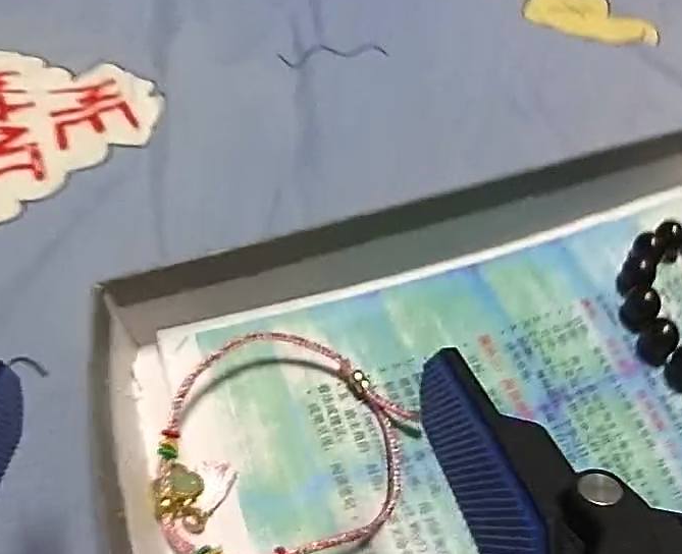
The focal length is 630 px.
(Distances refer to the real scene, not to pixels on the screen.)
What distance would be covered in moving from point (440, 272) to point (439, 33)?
172mm

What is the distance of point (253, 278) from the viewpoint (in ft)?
0.65

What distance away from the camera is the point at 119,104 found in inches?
10.67

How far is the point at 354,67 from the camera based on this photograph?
305 mm

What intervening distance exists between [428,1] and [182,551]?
32.9 centimetres

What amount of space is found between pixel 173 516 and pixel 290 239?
3.58 inches

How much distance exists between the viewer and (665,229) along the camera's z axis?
0.777ft

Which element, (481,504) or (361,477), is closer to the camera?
(481,504)

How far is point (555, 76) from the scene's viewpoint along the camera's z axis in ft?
1.04

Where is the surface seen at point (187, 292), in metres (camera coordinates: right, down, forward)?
(-0.048, 0.005, 0.193)

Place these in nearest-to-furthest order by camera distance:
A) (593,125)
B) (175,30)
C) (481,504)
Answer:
1. (481,504)
2. (593,125)
3. (175,30)

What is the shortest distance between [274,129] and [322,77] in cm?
4.8

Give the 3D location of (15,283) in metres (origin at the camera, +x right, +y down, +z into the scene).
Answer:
(-0.116, 0.004, 0.204)

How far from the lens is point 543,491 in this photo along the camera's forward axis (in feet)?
0.27

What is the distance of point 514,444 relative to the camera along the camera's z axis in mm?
92

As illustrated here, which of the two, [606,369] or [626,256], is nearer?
[606,369]

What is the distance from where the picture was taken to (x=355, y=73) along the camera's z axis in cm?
30.2
